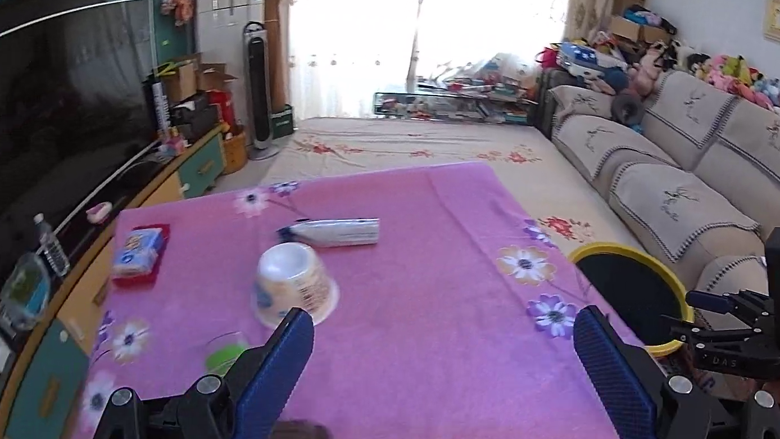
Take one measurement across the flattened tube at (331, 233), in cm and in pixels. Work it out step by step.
Real size ≈ 12.5 cm
Endpoints: (277, 234), (379, 233)
Size in the image = √((379 - 277)² + (234 - 233)²) = 102 px
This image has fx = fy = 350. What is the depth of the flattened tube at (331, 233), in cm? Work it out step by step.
Depth = focal length × real size / size in the image = 350 × 12.5 / 102 = 42.9 cm
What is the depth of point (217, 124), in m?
1.767
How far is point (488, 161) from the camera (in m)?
1.945
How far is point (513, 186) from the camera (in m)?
1.721
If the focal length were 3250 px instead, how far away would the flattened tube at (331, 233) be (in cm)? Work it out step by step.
Depth = focal length × real size / size in the image = 3250 × 12.5 / 102 = 398.3 cm
